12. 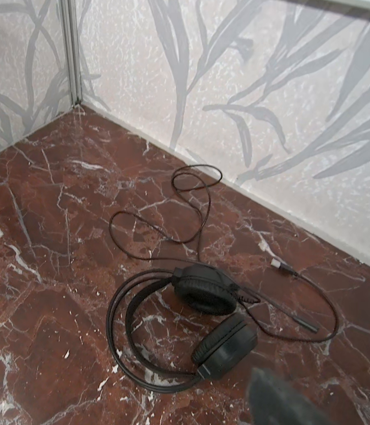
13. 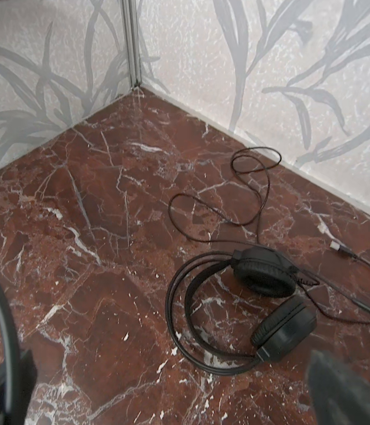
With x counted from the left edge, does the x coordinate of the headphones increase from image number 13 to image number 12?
no
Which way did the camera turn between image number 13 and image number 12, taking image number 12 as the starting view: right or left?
left
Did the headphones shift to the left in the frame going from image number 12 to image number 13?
no
